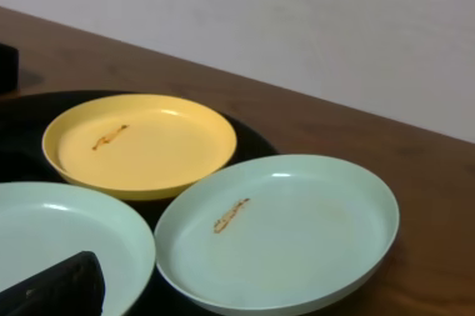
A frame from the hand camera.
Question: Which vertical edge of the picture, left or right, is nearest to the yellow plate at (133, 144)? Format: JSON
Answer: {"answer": "left"}

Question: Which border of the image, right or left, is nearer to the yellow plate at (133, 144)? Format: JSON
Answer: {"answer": "left"}

